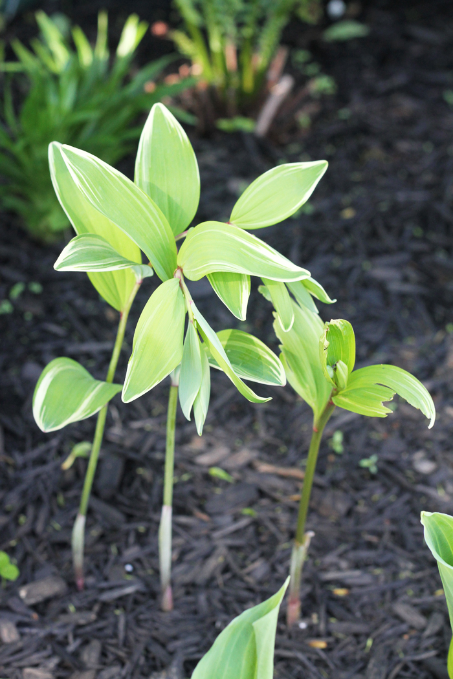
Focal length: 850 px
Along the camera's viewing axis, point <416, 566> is 67 cm out.
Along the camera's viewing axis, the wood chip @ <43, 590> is 63 cm out.
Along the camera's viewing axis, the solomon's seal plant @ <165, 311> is 48 cm out.
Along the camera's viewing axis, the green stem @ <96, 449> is 59 cm out.
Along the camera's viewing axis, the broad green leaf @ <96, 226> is 54 cm out.
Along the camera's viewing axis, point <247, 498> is 71 cm out.
